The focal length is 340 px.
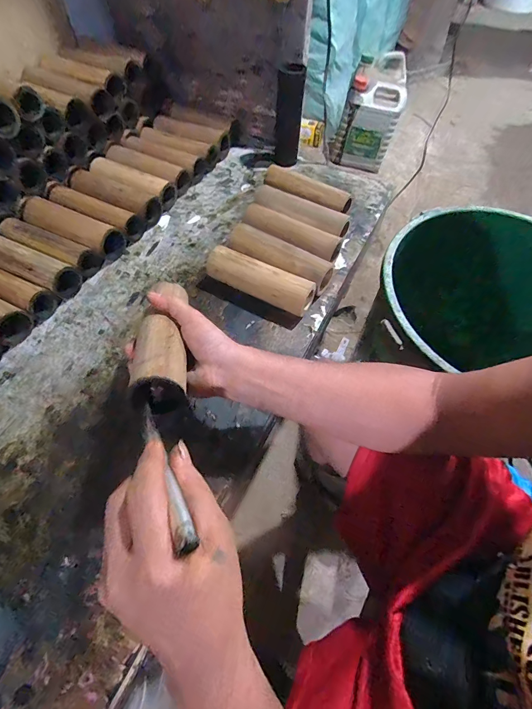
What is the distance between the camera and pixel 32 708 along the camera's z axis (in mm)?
295

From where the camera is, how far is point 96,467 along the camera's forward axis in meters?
0.41

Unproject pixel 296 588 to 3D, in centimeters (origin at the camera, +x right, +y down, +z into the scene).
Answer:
(7.3, 55.1, 80.3)

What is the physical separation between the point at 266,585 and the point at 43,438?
62.2 centimetres

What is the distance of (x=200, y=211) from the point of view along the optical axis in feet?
2.25

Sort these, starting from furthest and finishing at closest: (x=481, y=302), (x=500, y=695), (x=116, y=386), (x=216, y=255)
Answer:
(x=481, y=302), (x=216, y=255), (x=116, y=386), (x=500, y=695)

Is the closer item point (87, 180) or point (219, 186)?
point (87, 180)

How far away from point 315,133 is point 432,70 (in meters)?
0.78

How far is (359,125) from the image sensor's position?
1.04 metres

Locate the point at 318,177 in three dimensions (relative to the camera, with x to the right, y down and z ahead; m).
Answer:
(0.118, -0.398, 0.768)

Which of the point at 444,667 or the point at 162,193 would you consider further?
the point at 162,193

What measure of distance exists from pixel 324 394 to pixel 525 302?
0.72 meters

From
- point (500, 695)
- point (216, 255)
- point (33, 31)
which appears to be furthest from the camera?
point (33, 31)

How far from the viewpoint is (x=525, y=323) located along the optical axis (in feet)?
2.74

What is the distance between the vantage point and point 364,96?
0.99 meters

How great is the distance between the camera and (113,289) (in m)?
0.57

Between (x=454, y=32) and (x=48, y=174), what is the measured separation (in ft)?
7.29

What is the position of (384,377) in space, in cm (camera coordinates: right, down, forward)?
(12.9, 2.6, 37.0)

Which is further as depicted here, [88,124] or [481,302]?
[481,302]

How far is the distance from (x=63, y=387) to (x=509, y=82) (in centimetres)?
204.9

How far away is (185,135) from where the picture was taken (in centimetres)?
72.6

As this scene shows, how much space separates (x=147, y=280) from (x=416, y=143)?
1.24m

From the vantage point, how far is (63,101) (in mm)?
606
